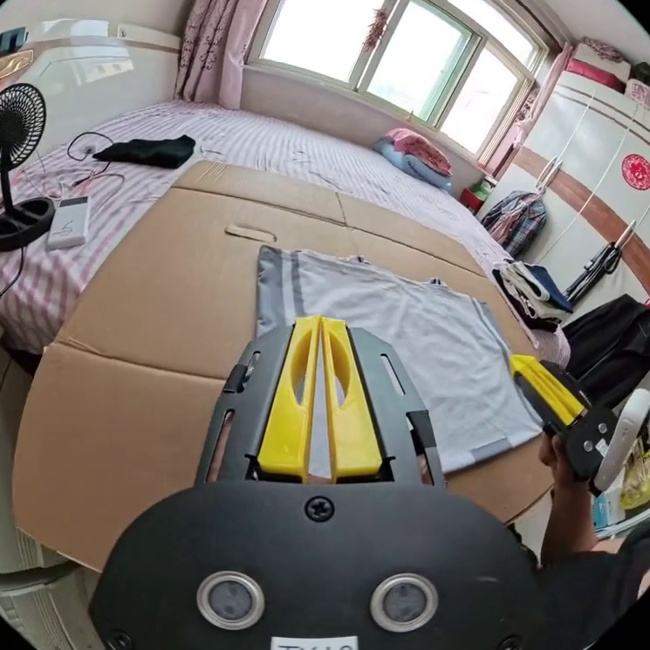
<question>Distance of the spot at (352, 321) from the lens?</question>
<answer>About 415 millimetres</answer>
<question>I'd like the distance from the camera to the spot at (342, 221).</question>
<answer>About 671 millimetres</answer>
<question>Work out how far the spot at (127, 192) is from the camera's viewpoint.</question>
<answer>About 440 millimetres</answer>
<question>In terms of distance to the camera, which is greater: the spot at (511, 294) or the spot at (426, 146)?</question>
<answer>The spot at (426, 146)</answer>
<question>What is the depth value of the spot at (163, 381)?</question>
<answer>About 247 millimetres</answer>
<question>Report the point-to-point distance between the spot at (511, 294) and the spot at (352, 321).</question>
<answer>About 902 millimetres</answer>
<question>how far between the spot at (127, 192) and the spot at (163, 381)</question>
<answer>About 544 millimetres</answer>
